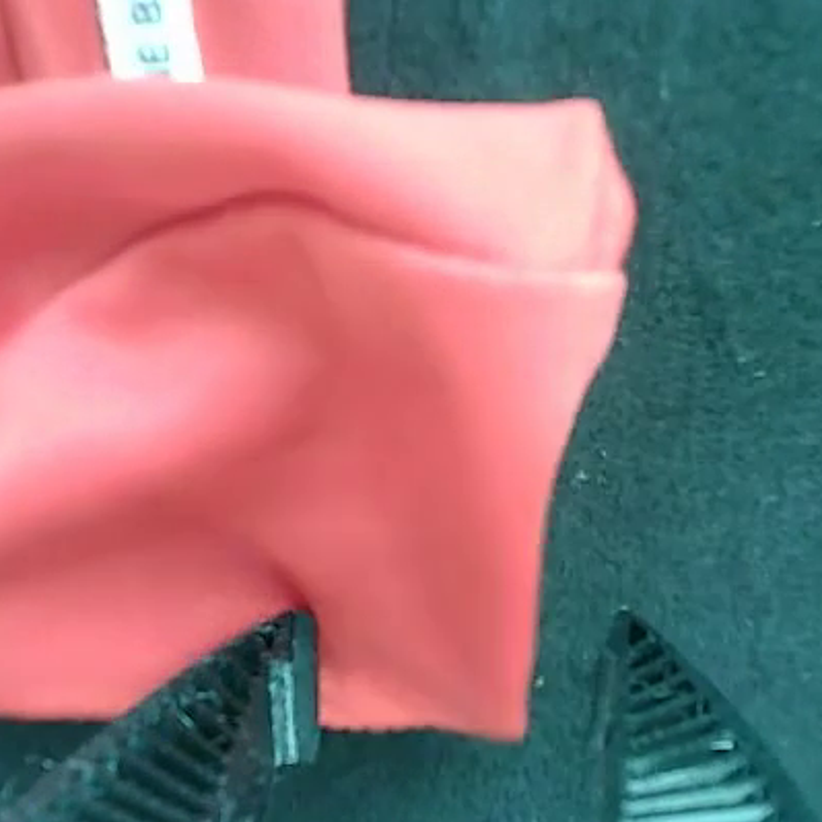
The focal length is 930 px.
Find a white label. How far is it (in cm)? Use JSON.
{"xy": [155, 38], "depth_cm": 11.3}
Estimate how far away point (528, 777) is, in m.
0.16
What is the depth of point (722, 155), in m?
0.12
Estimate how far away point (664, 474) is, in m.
0.14
